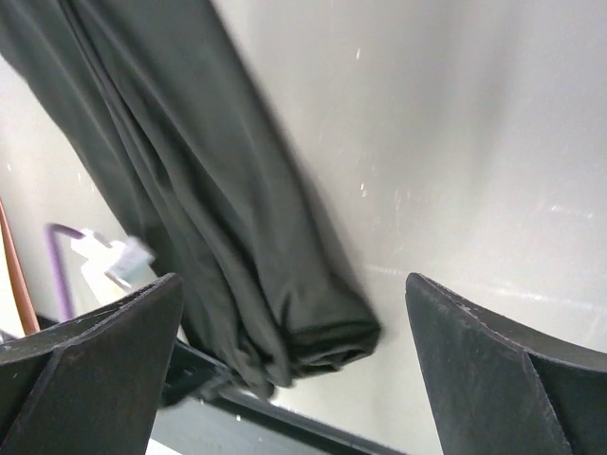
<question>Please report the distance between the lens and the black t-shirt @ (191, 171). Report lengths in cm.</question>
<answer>The depth is 31 centimeters.</answer>
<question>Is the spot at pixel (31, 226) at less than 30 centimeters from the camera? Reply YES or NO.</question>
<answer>NO</answer>
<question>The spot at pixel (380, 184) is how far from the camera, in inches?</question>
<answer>Approximately 10 inches.</answer>
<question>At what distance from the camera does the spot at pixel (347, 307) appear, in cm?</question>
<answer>Estimated at 29 centimeters.</answer>
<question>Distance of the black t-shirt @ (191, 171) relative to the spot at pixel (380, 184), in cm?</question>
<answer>They're about 16 centimeters apart.</answer>
